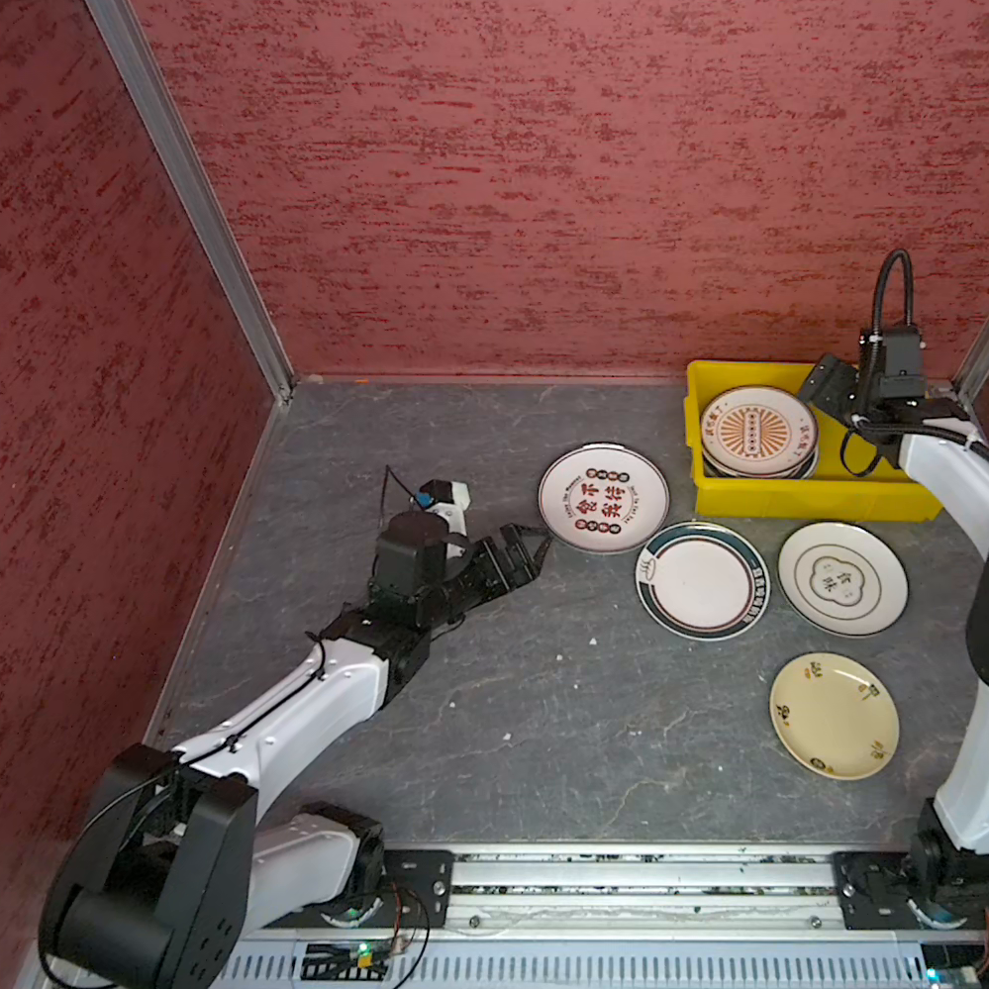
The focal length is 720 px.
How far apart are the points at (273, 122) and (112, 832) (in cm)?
84.1
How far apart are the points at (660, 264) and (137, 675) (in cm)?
89.6
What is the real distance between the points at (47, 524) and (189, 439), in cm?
28.4
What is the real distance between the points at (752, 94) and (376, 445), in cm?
74.9
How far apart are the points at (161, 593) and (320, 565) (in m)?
0.196
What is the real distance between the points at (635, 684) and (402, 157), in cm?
75.8
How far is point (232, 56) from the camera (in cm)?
87.1
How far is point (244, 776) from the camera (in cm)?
44.2
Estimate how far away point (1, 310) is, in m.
0.680
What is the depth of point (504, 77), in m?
0.883
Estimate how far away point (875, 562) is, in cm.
101.6
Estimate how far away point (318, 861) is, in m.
0.600
